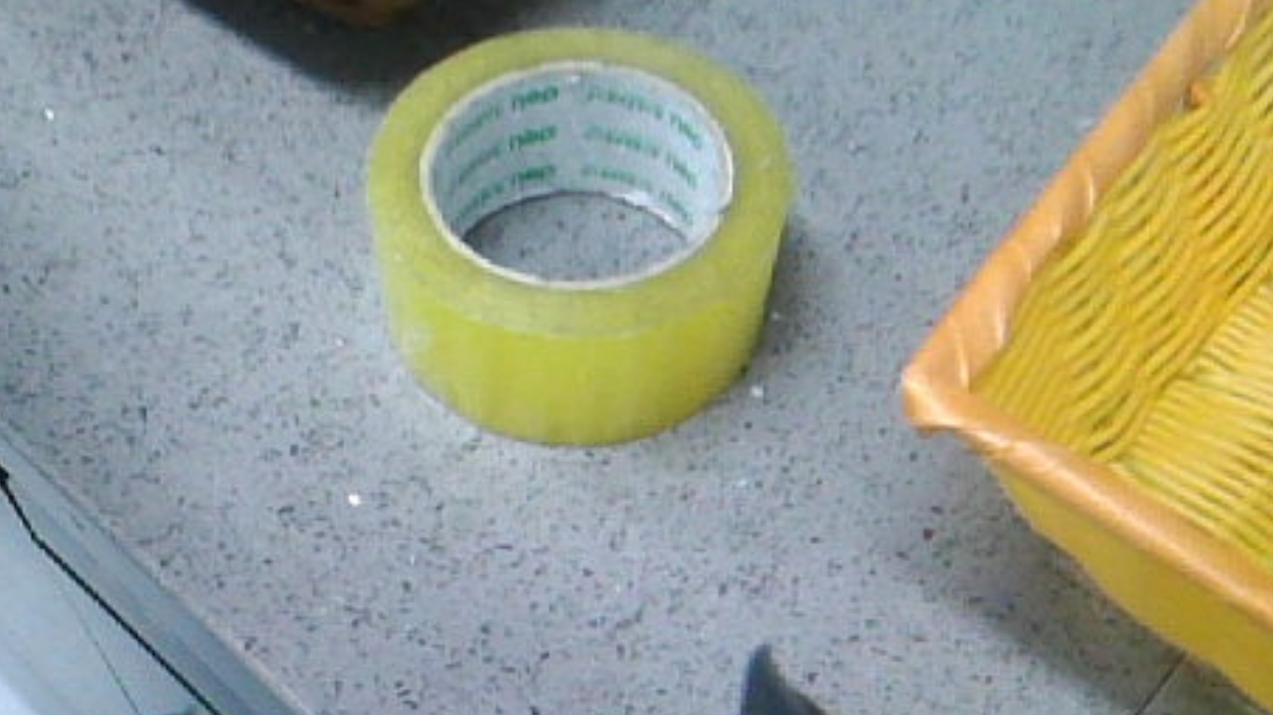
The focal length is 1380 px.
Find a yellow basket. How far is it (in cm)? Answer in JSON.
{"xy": [1144, 361], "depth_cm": 34.5}
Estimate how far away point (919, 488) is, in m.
0.359
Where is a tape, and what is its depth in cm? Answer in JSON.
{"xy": [637, 122], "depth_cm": 39.4}
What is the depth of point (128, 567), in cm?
36.5
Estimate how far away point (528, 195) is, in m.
0.423
